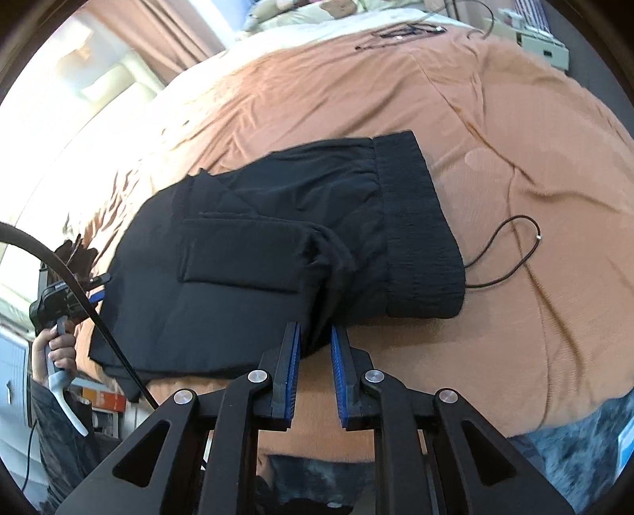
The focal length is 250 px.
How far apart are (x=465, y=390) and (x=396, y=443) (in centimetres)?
12.3

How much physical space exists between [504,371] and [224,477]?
0.179 metres

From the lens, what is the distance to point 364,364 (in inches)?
3.56

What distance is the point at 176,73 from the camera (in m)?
1.136

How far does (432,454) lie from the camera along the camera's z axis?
0.055m

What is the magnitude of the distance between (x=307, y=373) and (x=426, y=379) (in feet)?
0.311

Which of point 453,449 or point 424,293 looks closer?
point 453,449

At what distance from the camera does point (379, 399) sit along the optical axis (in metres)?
0.070

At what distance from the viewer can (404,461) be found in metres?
0.044

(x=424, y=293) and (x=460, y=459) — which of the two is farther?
(x=424, y=293)

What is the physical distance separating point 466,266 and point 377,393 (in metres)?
0.140

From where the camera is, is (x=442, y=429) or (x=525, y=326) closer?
(x=442, y=429)

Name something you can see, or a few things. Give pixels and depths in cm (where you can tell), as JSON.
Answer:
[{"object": "pants", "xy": [246, 254]}, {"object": "small cabinet", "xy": [545, 42]}, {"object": "drawstring", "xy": [524, 260], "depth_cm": 15.1}, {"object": "grey-blue rug", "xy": [576, 449]}]

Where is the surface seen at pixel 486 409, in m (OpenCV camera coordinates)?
(0.117, 0.102, 0.120)

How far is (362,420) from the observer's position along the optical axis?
68mm

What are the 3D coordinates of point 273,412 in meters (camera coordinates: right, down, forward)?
(-0.014, 0.048, 0.067)

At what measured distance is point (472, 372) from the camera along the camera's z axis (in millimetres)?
137

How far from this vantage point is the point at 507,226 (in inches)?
6.65
